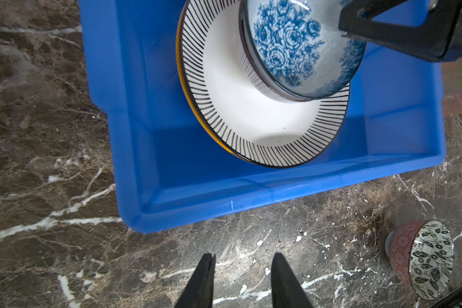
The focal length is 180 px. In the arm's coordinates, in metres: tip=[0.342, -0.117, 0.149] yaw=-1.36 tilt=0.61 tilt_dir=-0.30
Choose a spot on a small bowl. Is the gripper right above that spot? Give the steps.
Small bowl: pixel (300, 60)
Going straight down, the gripper lands at: (203, 211)
Gap right in the image ≈ 0.091 m
Gap up in the image ≈ 0.157 m
Image right, in the arm's axes = (cos(yaw), sin(yaw)) = (cos(-1.36), sin(-1.36)) = (0.209, -0.978)
Image up, in the arm's axes = (-sin(yaw), cos(yaw)) = (0.978, 0.209)
Move = gap right × image right + gap up × image up = 0.091 × (0.209, -0.978) + 0.157 × (0.978, 0.209) = (0.173, -0.056) m
Target = tip + move = (0.342, -0.117) + (0.173, -0.056) = (0.515, -0.173) m
Length of the move = √(0.173² + (-0.056)²) = 0.182 m
Lined up (within 0.02 m)? 0.182 ≥ 0.02, so no
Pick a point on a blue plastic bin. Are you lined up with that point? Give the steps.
Blue plastic bin: pixel (180, 184)
Going straight down, the gripper lands at: (203, 211)
Gap right in the image ≈ -0.029 m
Gap up in the image ≈ 0.032 m
Image right, in the arm's axes = (cos(yaw), sin(yaw)) = (cos(-1.36), sin(-1.36)) = (0.209, -0.978)
Image up, in the arm's axes = (-sin(yaw), cos(yaw)) = (0.978, 0.209)
Move = gap right × image right + gap up × image up = -0.029 × (0.209, -0.978) + 0.032 × (0.978, 0.209) = (0.025, 0.035) m
Target = tip + move = (0.342, -0.117) + (0.025, 0.035) = (0.367, -0.082) m
Length of the move = √(0.025² + 0.035²) = 0.043 m
Lined up (within 0.02 m)? 0.043 ≥ 0.02, so no
